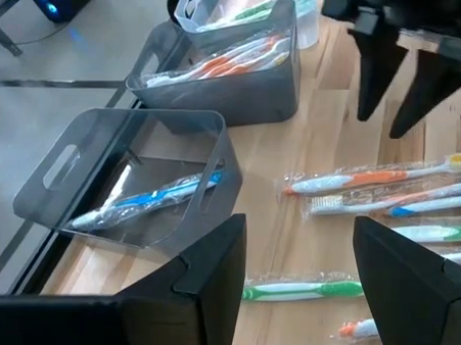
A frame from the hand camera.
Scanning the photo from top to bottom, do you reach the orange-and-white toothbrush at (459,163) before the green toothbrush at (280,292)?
Yes.
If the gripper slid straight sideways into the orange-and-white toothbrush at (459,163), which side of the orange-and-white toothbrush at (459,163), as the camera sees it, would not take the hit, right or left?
Right.
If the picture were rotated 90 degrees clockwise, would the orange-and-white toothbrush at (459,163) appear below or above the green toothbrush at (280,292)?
Below.
